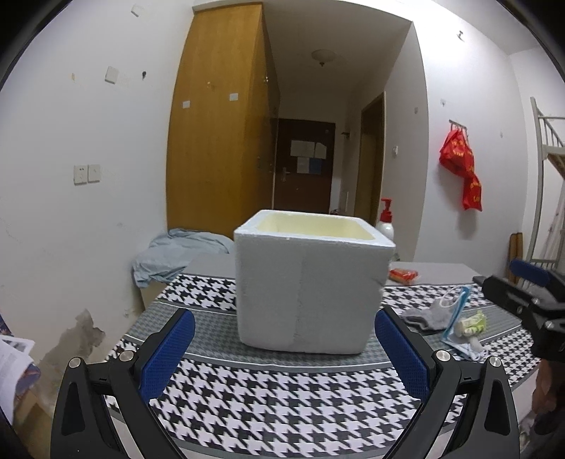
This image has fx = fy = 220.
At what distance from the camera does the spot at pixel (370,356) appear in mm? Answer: 264
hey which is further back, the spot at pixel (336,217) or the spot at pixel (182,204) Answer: spot at pixel (182,204)
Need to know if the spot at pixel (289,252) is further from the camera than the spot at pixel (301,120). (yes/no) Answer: No
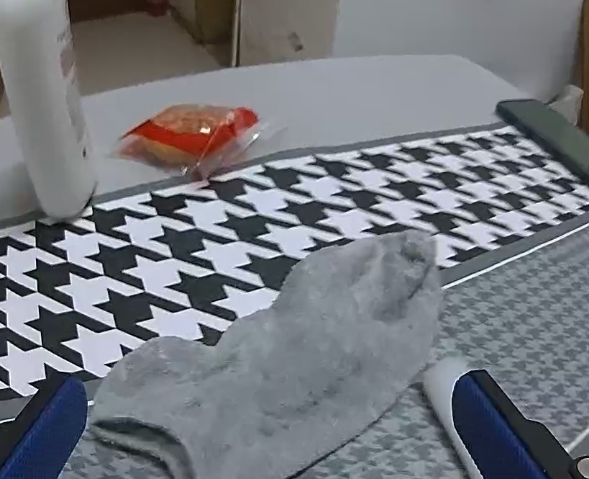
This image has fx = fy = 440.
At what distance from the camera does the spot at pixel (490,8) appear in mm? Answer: 1374
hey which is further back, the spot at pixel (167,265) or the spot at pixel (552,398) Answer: spot at pixel (167,265)
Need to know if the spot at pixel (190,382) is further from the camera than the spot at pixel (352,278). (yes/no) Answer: No
